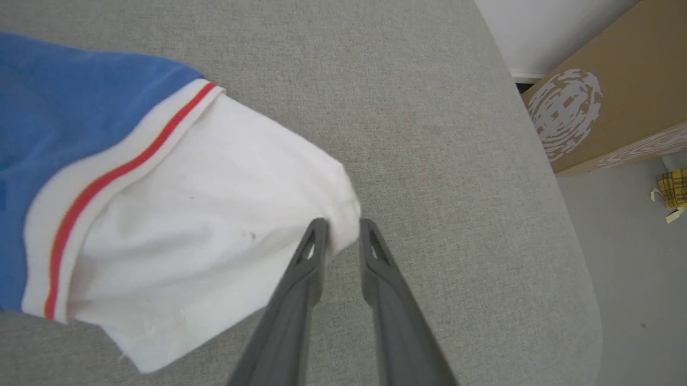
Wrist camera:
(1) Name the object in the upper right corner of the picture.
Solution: It is a brown cardboard box with a white printed pattern.
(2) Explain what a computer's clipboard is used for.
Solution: It temporarily stores copied or cut data so that it can be pasted somewhere else.
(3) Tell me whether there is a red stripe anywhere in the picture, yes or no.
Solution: Yes, there is.
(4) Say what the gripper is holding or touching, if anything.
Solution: The gripper's tips are at the corner of a white piece of fabric, and appear to be pinching it.
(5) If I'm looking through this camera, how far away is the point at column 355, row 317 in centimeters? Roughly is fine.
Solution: 15 centimeters
